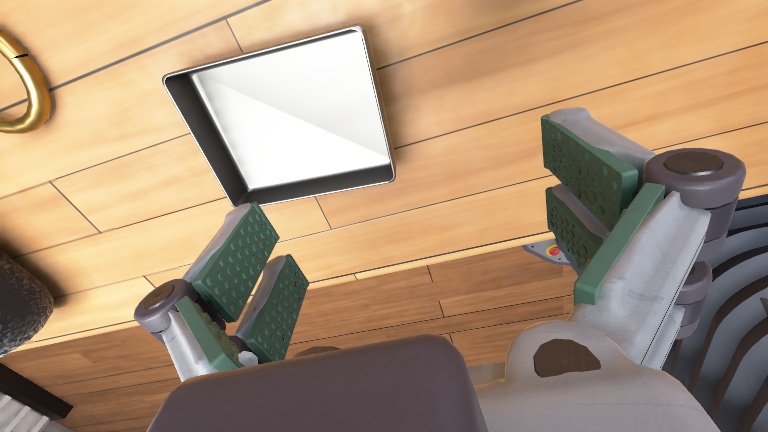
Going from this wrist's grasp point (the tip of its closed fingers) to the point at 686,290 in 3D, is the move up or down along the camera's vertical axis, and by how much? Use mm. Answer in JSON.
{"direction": "down", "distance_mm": 19}

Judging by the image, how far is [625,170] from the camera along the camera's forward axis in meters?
0.074

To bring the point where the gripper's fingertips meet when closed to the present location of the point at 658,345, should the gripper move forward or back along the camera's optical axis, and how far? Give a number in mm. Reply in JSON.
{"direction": "back", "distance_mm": 61}

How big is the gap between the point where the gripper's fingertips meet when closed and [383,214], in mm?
257

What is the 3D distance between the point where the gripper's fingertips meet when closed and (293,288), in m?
0.060

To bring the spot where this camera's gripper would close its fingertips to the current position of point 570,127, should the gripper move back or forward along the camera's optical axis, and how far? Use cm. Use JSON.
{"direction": "back", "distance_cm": 3.8}

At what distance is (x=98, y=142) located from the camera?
0.352m

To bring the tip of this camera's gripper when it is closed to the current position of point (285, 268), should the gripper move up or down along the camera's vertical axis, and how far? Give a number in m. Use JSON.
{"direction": "down", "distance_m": 0.024}

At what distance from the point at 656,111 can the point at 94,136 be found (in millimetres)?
581

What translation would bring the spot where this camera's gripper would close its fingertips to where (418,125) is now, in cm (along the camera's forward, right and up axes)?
(19.4, 2.7, 9.2)

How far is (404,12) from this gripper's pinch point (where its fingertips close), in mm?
223

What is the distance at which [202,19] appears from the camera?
284mm

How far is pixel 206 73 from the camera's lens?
30.6 cm

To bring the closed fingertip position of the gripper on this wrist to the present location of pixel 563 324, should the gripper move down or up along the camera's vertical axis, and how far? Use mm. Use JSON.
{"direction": "down", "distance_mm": 17}

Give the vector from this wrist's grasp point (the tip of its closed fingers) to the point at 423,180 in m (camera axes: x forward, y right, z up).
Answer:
(0.229, 0.036, 0.039)

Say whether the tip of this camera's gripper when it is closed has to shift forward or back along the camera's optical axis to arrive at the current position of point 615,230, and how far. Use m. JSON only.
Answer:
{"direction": "back", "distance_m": 0.074}

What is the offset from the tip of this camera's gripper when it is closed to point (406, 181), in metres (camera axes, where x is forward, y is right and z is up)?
(0.231, 0.017, 0.038)

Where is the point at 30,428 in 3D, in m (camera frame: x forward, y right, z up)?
(2.054, -2.257, -1.357)

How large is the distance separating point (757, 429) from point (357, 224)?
0.549 meters

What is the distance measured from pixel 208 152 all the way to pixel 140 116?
0.091 metres
